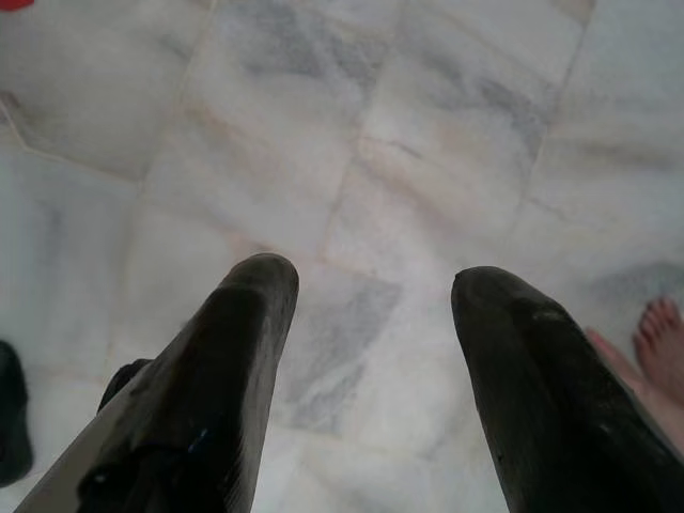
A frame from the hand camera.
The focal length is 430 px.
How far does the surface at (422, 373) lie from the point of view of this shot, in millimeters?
Roughly 664mm
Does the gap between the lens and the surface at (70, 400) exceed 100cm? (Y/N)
N
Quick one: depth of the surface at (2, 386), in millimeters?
Roughly 585mm
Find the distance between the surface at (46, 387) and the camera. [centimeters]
Roughly 60.4cm
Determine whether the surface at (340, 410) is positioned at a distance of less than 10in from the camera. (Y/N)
N
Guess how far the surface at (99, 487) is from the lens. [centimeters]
Roughly 8.2cm
